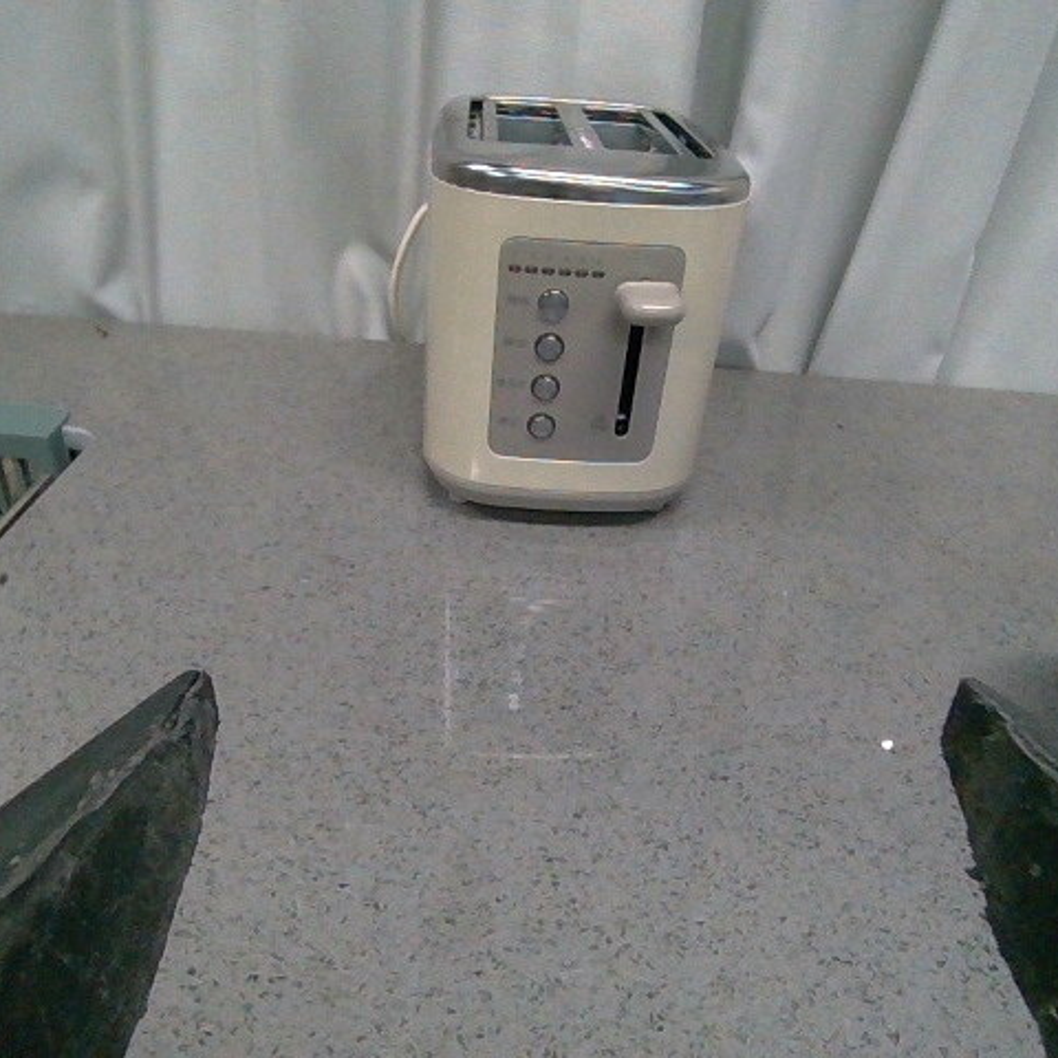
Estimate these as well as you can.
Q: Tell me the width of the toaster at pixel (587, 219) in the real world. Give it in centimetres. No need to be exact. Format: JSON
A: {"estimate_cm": 14}
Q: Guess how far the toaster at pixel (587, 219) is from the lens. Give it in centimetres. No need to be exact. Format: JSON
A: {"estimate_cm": 39}
